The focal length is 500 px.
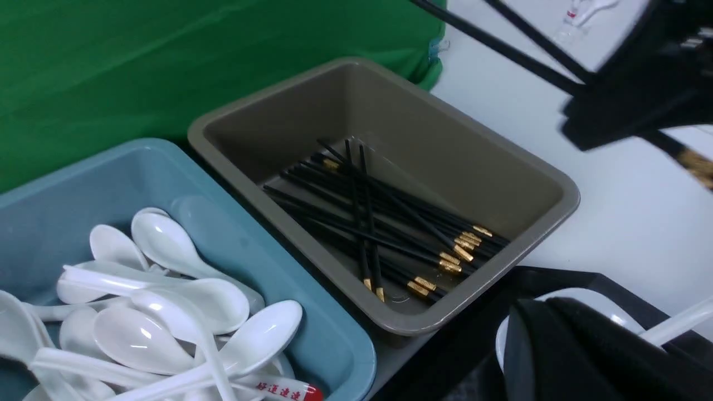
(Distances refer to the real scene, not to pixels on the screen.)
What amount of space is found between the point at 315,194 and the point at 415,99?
0.470 ft

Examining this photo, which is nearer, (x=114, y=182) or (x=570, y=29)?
(x=114, y=182)

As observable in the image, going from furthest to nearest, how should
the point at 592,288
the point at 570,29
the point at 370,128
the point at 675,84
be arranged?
1. the point at 570,29
2. the point at 370,128
3. the point at 592,288
4. the point at 675,84

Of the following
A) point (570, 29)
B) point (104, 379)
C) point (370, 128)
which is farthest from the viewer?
point (570, 29)

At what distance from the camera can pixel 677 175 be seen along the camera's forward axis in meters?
0.583

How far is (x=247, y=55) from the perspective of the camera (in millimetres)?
467

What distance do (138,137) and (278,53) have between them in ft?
0.506

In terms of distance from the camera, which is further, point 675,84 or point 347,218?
point 347,218

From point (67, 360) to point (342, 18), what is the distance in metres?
0.396

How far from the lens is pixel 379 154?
0.581 m

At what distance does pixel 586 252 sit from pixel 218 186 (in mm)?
355

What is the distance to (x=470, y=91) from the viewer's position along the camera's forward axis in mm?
694

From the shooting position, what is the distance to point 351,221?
50.0cm

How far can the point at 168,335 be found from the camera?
1.149 feet

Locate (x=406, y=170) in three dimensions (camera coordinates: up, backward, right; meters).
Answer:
(0.041, -0.562, 0.054)

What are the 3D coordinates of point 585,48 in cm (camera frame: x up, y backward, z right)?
(24.7, -78.6, 35.2)

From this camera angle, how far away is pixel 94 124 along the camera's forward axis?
0.397 m

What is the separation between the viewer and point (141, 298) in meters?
0.363

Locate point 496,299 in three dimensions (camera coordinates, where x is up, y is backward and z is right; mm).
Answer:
(-82, -443, 121)

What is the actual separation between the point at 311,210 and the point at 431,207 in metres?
0.125

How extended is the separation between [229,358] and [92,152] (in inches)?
8.17

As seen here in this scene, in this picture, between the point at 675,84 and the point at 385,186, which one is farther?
the point at 385,186

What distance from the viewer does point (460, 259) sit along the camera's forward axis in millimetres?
472
